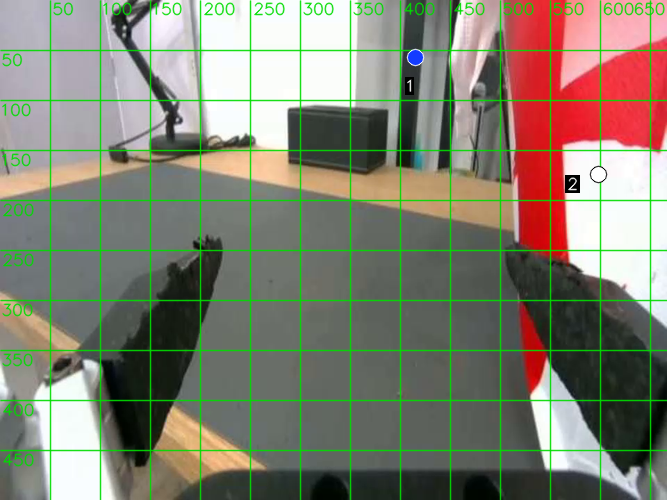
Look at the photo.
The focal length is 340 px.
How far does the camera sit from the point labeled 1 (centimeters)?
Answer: Roughly 85.7 cm from the viewpoint.
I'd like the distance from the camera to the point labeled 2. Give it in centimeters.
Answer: The camera is 14.0 cm from the point labeled 2.
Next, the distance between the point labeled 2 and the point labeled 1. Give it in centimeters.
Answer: Best guess: 80.1 cm.
